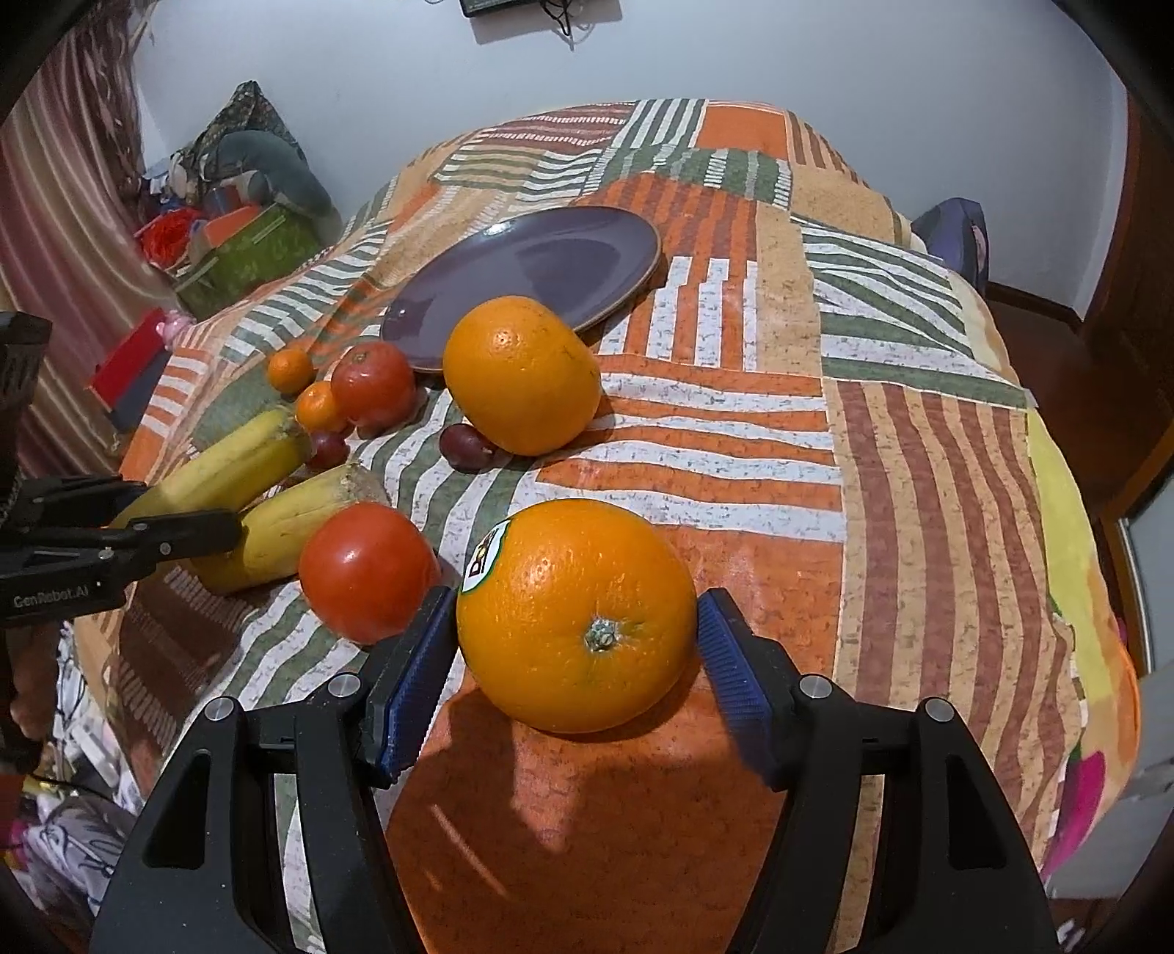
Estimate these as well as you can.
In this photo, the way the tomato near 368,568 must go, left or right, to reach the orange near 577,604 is right.
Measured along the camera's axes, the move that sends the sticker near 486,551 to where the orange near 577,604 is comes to 2cm right, 1cm down and 1cm back.
